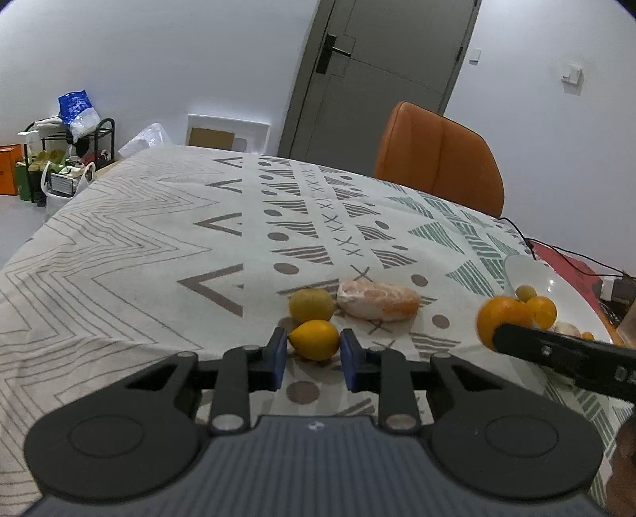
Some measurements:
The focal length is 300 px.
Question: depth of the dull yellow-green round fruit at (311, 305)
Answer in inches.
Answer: roughly 6.8 in

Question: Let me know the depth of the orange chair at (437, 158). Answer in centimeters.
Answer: roughly 72.8 cm

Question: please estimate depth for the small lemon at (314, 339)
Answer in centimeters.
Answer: roughly 15.3 cm

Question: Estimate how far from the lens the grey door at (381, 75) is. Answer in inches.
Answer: roughly 52.4 in

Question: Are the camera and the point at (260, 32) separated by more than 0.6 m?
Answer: yes

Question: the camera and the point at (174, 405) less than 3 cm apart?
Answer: no

